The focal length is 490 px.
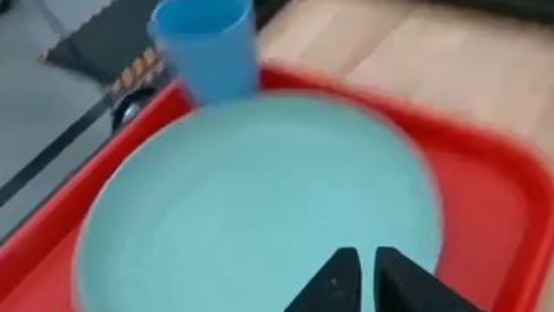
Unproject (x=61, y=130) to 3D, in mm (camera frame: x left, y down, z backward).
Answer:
(802, -93, -1937)

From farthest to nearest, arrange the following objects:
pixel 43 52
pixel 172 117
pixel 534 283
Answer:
pixel 43 52, pixel 172 117, pixel 534 283

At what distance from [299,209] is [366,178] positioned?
56 millimetres

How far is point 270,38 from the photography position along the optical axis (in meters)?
0.53

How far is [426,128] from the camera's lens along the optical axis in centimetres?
38.8

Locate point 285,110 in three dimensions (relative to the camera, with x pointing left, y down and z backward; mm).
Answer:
(-8, -37, -411)

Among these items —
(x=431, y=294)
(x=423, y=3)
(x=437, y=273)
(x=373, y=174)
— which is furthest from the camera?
(x=423, y=3)

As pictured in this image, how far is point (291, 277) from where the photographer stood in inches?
13.30

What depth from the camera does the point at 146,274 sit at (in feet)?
1.17

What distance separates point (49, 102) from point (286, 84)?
185.8cm

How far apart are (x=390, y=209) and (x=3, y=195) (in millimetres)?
1751

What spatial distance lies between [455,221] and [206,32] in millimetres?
255

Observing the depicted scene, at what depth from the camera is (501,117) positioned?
15.74 inches

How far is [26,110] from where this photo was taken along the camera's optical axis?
2.06 meters

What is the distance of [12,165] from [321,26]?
5.488ft

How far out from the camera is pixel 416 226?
1.057ft

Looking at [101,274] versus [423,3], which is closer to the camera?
[101,274]

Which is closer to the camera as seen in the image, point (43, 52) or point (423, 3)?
point (423, 3)

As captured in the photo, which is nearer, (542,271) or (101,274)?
(542,271)

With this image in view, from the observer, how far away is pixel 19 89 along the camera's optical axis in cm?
216.0

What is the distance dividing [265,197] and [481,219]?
16.3cm

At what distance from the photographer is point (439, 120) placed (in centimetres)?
38.0

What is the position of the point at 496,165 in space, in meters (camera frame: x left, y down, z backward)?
(-0.168, 0.007, -0.363)
